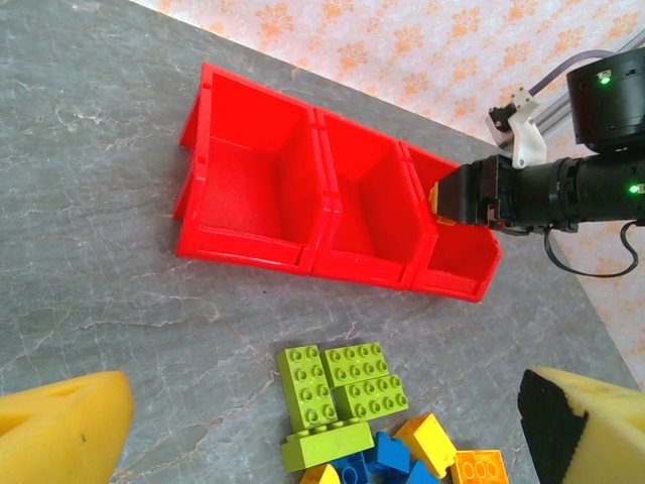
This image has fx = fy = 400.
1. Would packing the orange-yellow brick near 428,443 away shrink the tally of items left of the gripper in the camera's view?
no
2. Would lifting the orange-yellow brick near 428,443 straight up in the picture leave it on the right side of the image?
yes
